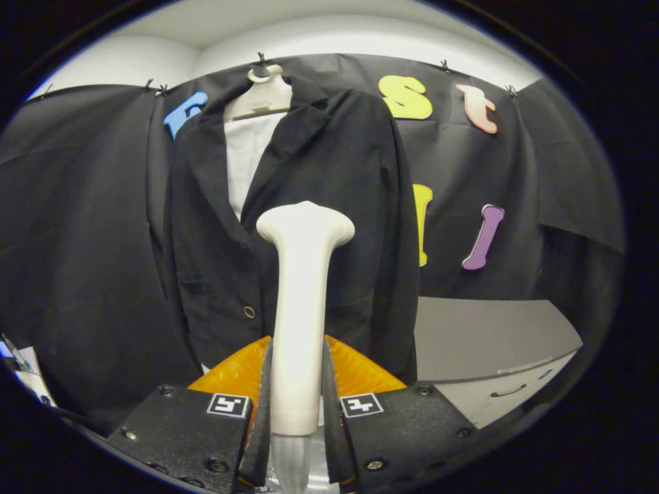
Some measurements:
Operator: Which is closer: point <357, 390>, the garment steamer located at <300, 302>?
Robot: Comparing how far point <357, 390> and the garment steamer located at <300, 302> are from the camera, the nearer is point <357, 390>.
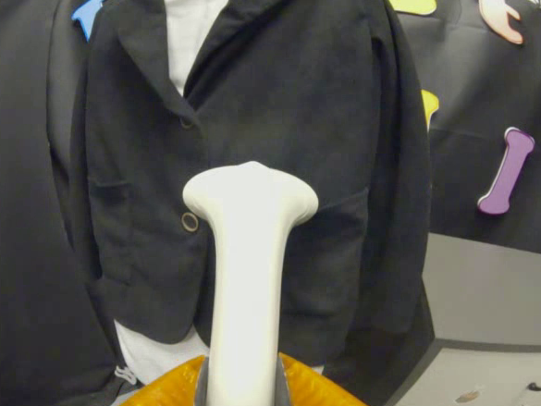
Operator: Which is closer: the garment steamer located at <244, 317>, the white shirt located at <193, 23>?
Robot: Comparing how far the garment steamer located at <244, 317> and the white shirt located at <193, 23> are from the camera, the nearer is the garment steamer.
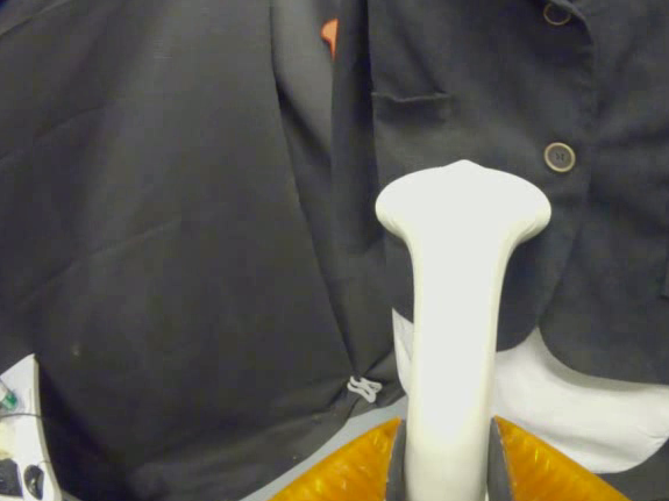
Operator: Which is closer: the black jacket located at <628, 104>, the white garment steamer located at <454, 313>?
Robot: Comparing how far the black jacket located at <628, 104> and the white garment steamer located at <454, 313> are from the camera, the nearer is the white garment steamer.
